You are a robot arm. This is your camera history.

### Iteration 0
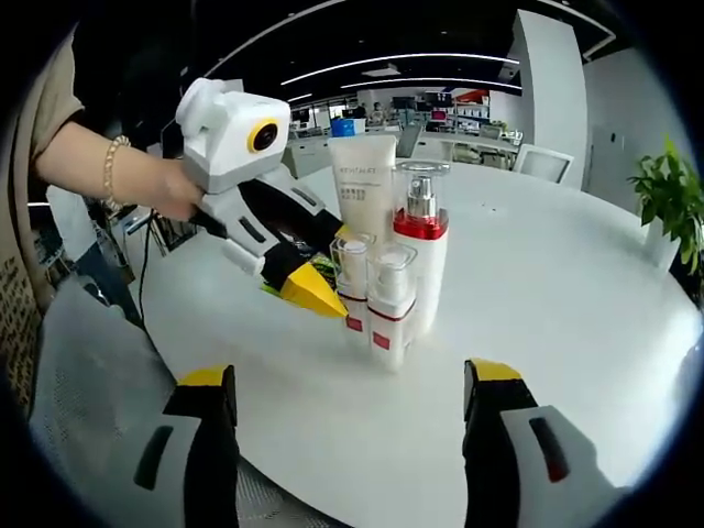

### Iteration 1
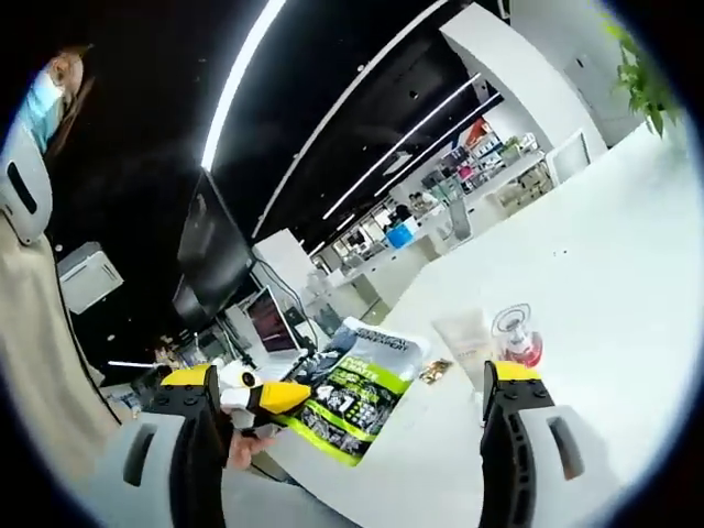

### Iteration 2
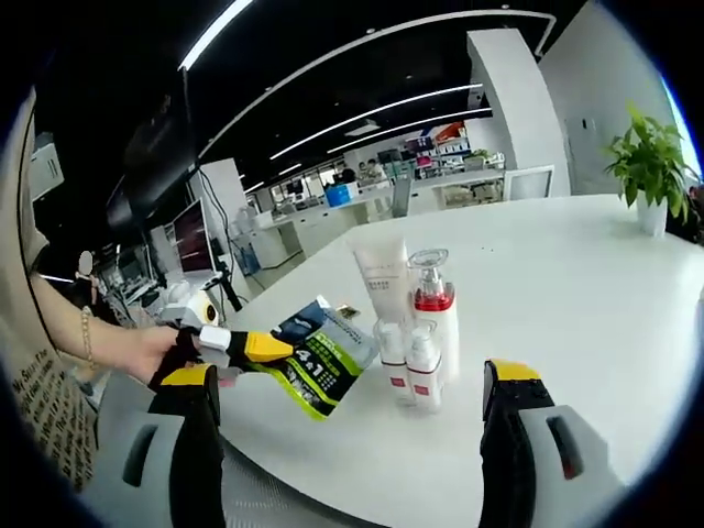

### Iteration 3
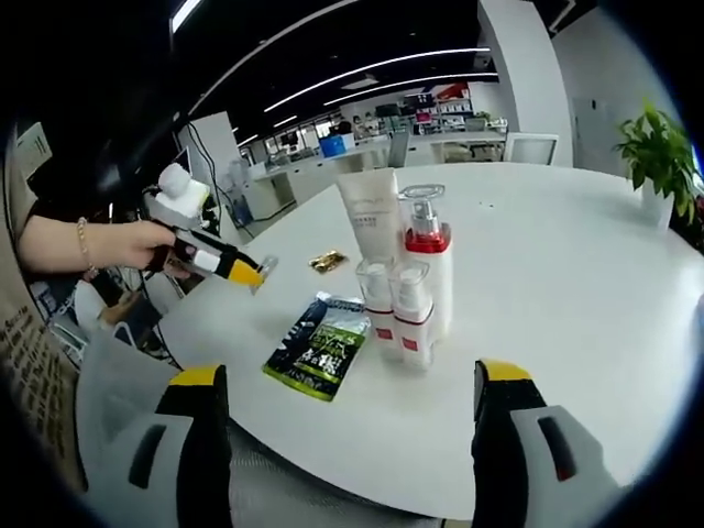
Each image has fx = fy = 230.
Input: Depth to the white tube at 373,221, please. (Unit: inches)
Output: 8.2 inches or so.
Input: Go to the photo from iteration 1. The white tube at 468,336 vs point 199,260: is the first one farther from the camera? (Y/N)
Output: N.
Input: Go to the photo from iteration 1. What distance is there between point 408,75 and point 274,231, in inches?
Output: That's roughly 158.3 inches.
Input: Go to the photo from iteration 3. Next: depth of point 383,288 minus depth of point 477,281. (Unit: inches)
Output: Just about -4.5 inches.
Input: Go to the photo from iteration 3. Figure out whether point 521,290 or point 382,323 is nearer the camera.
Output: Point 382,323, I think.
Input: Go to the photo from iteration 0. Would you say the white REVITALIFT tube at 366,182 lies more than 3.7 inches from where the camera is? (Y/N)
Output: Y.
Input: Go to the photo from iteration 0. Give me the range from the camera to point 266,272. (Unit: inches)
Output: Close to 5.8 inches.
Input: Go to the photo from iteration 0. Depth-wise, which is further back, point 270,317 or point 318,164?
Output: Point 318,164 is further away.
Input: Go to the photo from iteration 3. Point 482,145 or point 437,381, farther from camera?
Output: Point 482,145, by depth.
